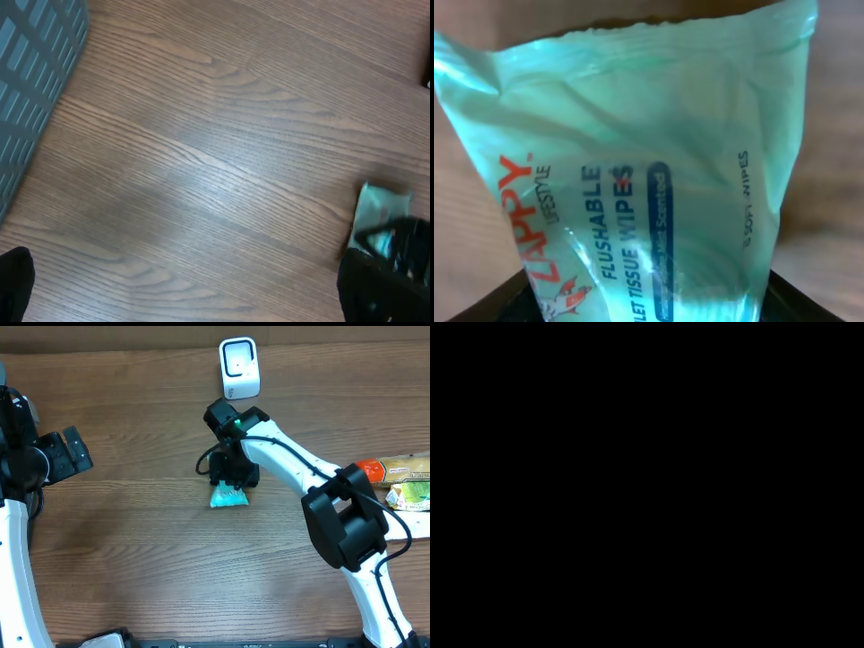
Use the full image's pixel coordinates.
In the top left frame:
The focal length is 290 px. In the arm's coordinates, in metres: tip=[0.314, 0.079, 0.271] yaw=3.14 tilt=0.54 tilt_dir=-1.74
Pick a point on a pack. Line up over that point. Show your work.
Pack: at (378, 210)
Where the gripper would land: (157, 205)
Offset right in the picture: about 0.296 m
Offset up in the picture: about -0.008 m
Picture right, in the arm's axes = (cos(yaw), sin(yaw)) = (cos(3.14), sin(3.14)) = (-1.000, 0.002)
Picture up, in the arm's axes = (-sin(yaw), cos(yaw)) = (-0.002, -1.000)
Move = offset right * picture right + offset up * picture up = 0.296 * (-1.000, 0.002) + (-0.008) * (-0.002, -1.000) = (-0.296, 0.009) m
Goal = tip + move = (0.314, 0.079) + (-0.296, 0.009) = (0.018, 0.088) m
Length of the move = sqrt((-0.296)^2 + 0.009^2) = 0.296 m
Lined up already (within 0.02 m)? 0.296 >= 0.02, so no
